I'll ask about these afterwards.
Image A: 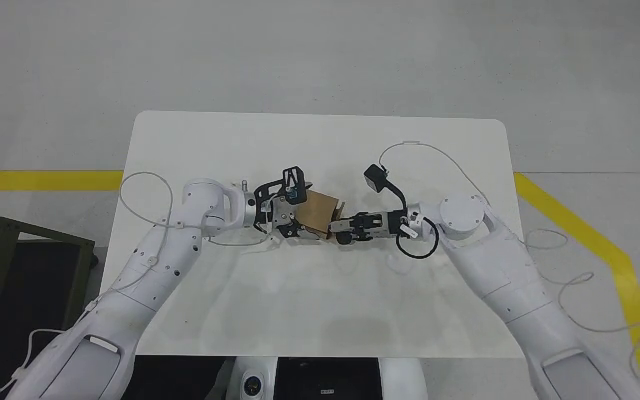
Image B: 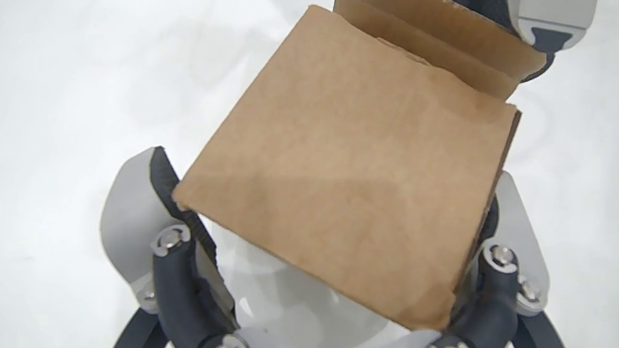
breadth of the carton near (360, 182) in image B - 8 centimeters
